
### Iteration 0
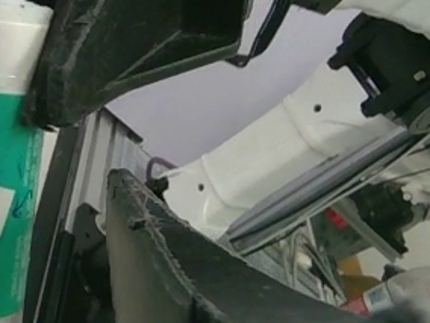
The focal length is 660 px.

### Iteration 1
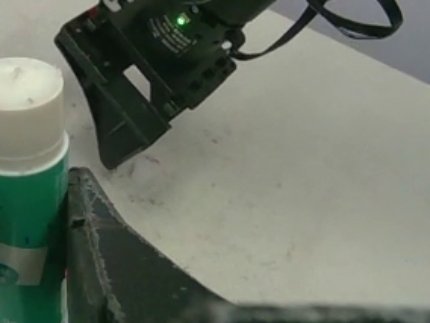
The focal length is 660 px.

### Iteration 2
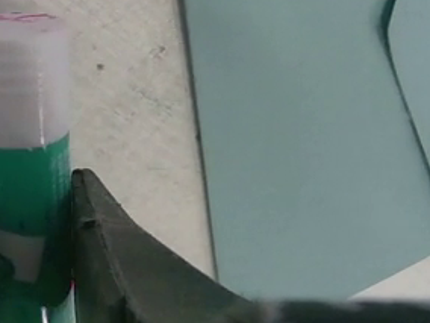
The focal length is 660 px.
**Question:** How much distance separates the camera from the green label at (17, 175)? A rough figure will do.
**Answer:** That's 5 in.

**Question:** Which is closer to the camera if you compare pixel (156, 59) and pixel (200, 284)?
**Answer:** The closer one is pixel (200, 284).

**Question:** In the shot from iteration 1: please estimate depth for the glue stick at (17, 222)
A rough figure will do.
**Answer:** About 5 in.

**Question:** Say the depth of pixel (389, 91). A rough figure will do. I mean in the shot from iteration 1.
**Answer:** Pixel (389, 91) sits about 30 in away.

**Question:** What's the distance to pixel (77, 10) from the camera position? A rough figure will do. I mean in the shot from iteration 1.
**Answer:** The depth is 27 in.

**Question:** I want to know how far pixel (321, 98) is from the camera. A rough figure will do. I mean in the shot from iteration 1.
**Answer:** About 28 in from the camera.

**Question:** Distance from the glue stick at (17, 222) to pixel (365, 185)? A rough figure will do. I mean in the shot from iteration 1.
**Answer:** Close to 21 in.

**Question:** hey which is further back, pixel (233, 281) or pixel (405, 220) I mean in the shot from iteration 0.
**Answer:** That would be pixel (405, 220).

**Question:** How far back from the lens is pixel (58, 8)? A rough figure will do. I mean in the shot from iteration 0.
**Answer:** Depth: 5 in.

